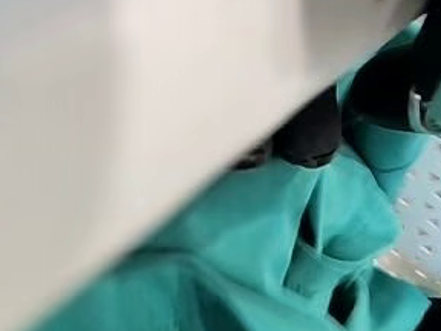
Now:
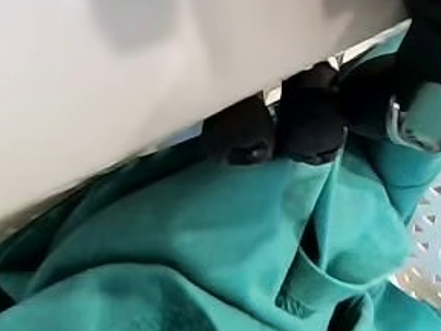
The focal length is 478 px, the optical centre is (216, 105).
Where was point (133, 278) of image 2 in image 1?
moved
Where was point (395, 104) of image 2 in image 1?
on the gripper
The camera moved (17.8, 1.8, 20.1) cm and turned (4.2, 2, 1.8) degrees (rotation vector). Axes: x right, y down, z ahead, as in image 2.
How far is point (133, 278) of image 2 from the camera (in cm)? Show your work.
Same point in image 1: it moved, so can't triangulate
Depth by eye: about 11.1 cm
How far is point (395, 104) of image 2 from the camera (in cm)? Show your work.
Same point in image 1: it moves with the camera, so can't triangulate
Depth by eye: about 10.3 cm
